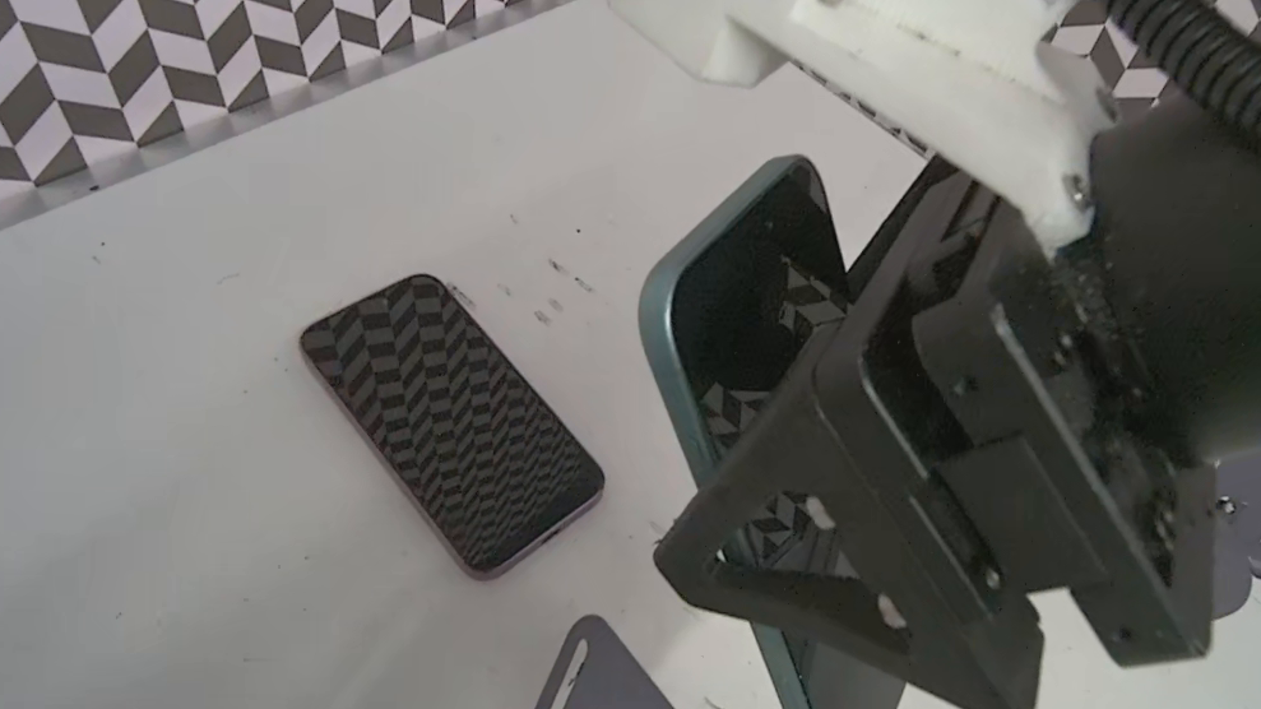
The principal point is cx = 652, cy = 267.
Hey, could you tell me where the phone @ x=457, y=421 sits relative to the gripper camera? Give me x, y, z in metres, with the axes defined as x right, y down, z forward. (-0.131, 0.034, 0.388)
